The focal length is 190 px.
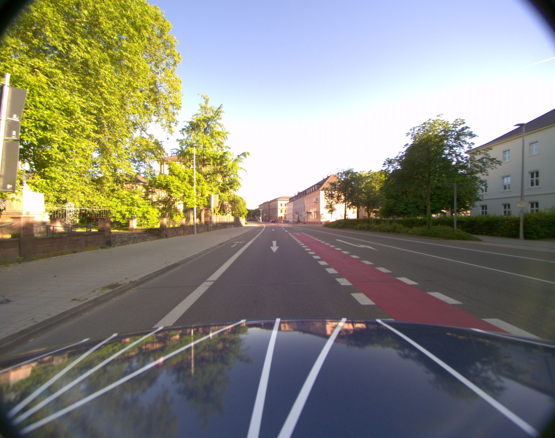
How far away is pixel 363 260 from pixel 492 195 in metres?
38.8

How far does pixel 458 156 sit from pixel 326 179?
57.3m

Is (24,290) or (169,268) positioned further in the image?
(169,268)

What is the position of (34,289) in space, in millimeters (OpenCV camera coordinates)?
(-5574, 1550, 4450)

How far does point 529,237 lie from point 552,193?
1911 centimetres

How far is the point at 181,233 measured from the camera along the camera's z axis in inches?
656

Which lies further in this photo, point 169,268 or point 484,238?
point 484,238

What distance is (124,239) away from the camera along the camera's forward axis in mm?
11567

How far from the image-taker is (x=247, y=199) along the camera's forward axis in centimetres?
4138

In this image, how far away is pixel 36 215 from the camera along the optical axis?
1182 centimetres

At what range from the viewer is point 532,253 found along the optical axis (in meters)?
9.32

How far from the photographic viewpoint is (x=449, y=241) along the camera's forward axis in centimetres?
1406

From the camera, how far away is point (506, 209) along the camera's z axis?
1145 inches

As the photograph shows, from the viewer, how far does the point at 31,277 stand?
525 centimetres

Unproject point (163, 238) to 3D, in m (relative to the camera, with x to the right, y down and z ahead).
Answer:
(-8.37, 1.29, 14.21)

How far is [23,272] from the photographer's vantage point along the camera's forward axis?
18.7 feet

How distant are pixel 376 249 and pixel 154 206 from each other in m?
19.2

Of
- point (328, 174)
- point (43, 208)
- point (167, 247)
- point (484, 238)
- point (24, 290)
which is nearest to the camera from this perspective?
point (24, 290)

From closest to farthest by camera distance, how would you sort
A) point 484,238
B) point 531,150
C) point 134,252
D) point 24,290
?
1. point 24,290
2. point 134,252
3. point 484,238
4. point 531,150

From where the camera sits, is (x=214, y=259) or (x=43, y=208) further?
(x=43, y=208)

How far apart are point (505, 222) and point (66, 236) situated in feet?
94.4

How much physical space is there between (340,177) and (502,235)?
22.1 meters

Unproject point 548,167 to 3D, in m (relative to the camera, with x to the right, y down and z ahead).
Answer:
(34.01, -6.81, 24.58)
